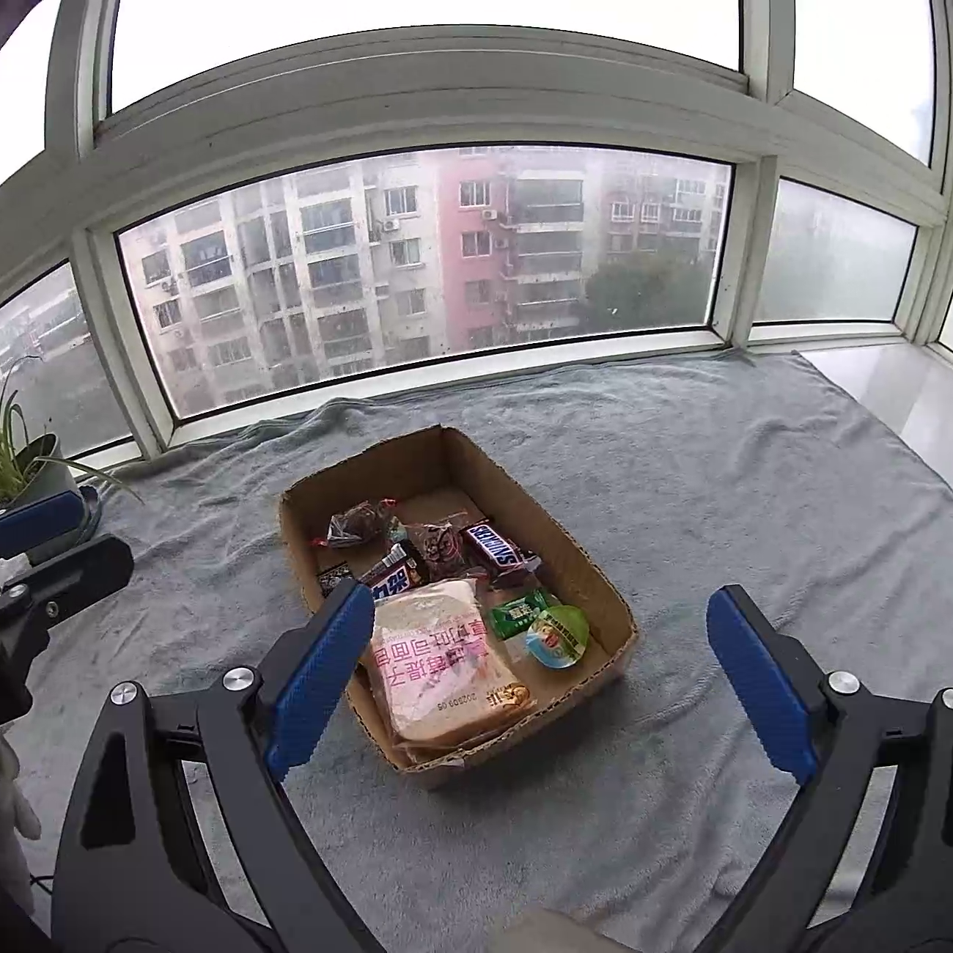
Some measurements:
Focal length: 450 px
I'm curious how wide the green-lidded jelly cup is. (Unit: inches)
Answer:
~1.6 inches
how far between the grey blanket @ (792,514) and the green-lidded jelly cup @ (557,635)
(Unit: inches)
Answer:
~10.9 inches
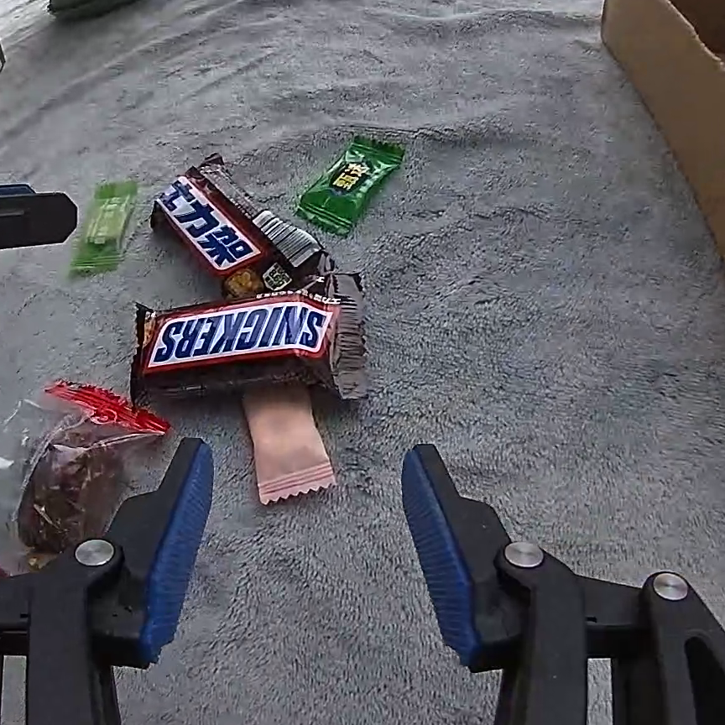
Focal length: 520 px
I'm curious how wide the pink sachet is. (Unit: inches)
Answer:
~0.8 inches
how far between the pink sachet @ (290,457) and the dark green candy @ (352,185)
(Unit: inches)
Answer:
~4.2 inches
